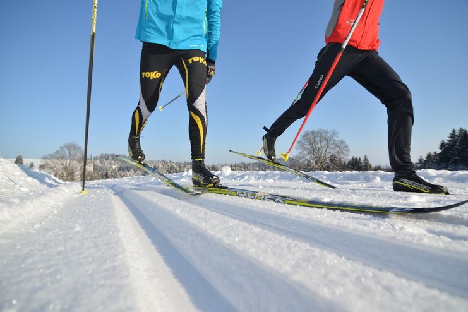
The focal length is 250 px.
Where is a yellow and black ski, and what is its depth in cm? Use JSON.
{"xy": [285, 168], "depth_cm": 169.1}
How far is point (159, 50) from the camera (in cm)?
135.0
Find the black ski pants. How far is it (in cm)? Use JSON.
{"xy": [372, 83], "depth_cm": 132.7}
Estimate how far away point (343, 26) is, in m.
1.30
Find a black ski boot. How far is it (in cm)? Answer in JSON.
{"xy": [416, 185], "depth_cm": 113.5}
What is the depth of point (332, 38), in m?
1.33
